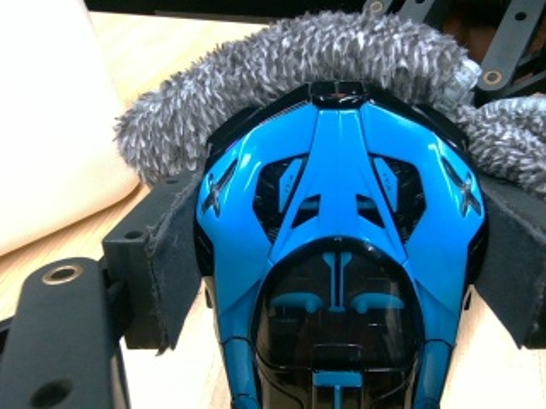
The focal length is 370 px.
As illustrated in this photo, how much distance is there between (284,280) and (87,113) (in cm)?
17.5

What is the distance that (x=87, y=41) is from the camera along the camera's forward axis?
190mm

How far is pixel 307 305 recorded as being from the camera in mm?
84

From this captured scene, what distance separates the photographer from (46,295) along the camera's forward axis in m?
0.064

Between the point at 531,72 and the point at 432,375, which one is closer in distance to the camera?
the point at 432,375

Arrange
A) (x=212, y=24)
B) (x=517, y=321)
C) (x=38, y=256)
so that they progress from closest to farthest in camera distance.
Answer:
1. (x=517, y=321)
2. (x=38, y=256)
3. (x=212, y=24)

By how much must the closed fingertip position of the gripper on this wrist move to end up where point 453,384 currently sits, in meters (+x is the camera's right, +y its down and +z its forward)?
(0.062, 0.080, 0.051)

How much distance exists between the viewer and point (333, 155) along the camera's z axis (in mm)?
77

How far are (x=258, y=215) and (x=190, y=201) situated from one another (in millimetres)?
17

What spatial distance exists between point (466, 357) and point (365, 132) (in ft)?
0.480

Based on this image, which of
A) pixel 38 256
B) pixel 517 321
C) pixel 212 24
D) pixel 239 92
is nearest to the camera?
pixel 517 321

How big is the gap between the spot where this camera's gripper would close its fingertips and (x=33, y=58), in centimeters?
16.0

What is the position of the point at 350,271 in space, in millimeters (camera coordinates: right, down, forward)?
(17, 15, 80)

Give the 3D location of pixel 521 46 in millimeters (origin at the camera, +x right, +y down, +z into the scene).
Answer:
(76, -49, 106)

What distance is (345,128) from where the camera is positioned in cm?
7.6

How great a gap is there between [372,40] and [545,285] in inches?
2.45

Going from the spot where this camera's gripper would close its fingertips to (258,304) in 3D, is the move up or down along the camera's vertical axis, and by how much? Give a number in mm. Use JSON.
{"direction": "down", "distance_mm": 21}

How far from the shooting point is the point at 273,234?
82mm

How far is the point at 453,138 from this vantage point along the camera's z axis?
3.14 inches

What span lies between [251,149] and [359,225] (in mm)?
28

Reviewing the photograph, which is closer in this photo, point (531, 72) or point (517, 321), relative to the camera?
point (517, 321)

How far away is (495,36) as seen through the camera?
111mm

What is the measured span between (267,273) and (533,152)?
6.8cm

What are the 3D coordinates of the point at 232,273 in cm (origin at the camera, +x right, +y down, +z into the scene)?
(-0.9, 1.6, 8.6)

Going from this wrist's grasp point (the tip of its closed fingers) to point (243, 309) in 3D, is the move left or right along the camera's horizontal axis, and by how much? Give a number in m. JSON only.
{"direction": "left", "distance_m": 0.027}

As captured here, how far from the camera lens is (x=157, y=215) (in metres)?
0.078

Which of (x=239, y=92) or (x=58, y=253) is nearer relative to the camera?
(x=239, y=92)
